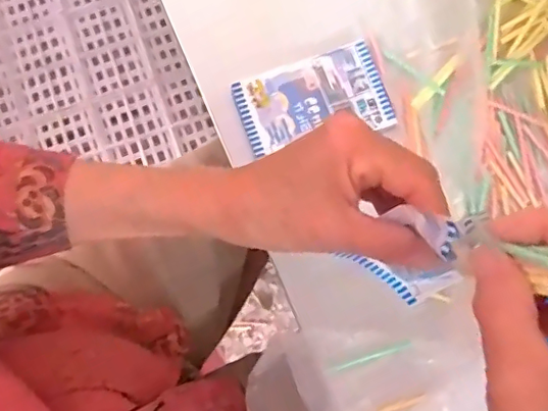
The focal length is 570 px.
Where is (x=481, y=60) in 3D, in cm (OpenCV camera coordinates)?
(15.3, -10.7, 42.4)

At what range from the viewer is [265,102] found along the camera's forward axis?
0.418 meters

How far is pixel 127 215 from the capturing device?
30.3 cm

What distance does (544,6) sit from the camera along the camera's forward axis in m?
0.421

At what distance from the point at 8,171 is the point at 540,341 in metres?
0.270

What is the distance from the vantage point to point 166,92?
31.05 inches

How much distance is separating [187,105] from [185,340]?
375 mm

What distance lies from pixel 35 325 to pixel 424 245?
0.933 ft

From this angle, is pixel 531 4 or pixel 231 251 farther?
pixel 231 251

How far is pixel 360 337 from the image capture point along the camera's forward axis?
0.387m

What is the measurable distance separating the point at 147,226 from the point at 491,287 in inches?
6.96

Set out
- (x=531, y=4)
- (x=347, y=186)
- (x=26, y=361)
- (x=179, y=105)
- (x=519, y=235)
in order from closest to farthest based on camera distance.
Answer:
1. (x=519, y=235)
2. (x=347, y=186)
3. (x=26, y=361)
4. (x=531, y=4)
5. (x=179, y=105)

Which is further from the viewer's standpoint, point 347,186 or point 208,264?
point 208,264

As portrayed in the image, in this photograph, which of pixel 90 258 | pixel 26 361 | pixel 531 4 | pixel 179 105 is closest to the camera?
pixel 26 361

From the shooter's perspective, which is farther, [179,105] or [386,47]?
[179,105]

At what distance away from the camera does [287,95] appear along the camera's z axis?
0.420m

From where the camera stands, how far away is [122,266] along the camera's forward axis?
531 mm

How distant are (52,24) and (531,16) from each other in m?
0.648

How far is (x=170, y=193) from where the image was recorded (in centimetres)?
29.7

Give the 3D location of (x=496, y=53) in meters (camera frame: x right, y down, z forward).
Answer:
(0.163, -0.112, 0.423)

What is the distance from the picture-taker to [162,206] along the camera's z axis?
0.976ft

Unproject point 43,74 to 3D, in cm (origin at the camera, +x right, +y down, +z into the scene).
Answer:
(-32.5, -18.4, 78.9)

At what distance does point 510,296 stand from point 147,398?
263 millimetres
